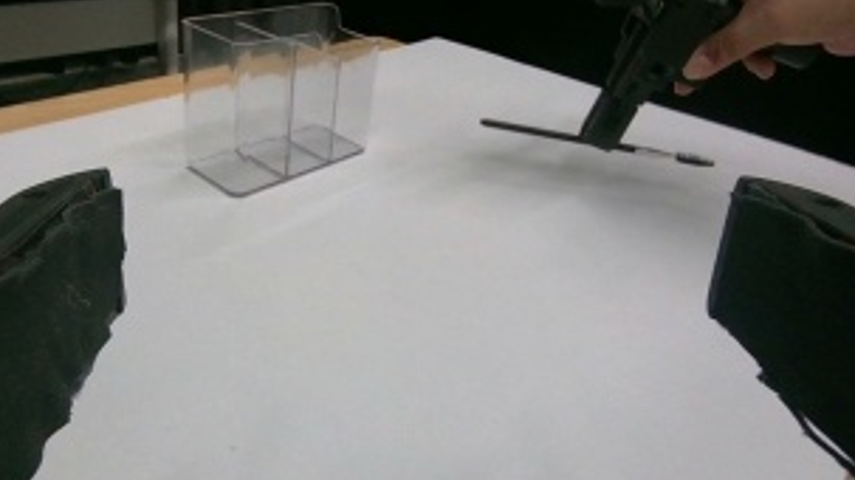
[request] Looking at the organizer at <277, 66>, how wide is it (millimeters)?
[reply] around 132 millimeters
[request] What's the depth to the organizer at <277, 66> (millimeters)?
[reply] around 374 millimeters
